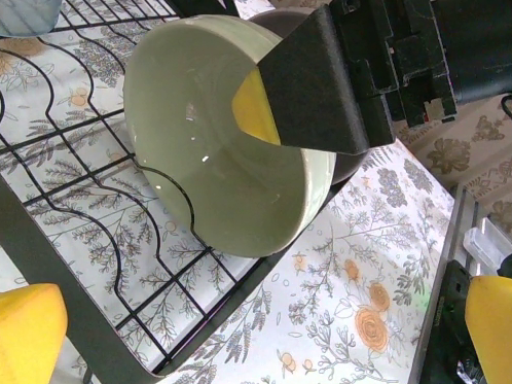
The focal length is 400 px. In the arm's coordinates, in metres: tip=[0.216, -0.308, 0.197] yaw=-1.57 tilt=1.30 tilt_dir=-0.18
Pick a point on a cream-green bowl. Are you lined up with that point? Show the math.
Cream-green bowl: pixel (200, 152)
Where the gripper would land if it went straight down: below the picture
Error right in the picture ≈ 0.029 m
Error up in the picture ≈ 0.170 m
Picture right, in the arm's axes = (cos(yaw), sin(yaw)) = (cos(-1.57), sin(-1.57)) = (0.001, -1.000)
Picture up, in the arm's axes = (-sin(yaw), cos(yaw)) = (1.000, 0.001)
Move = error right * picture right + error up * picture up = 0.029 * (0.001, -1.000) + 0.170 * (1.000, 0.001) = (0.170, -0.029) m
Goal = tip + move = (0.216, -0.308) + (0.170, -0.029) = (0.386, -0.337) m
Distance to move = sqrt(0.170^2 + (-0.029)^2) = 0.172 m
Lined up (within 0.02 m)? 0.172 >= 0.02, so no
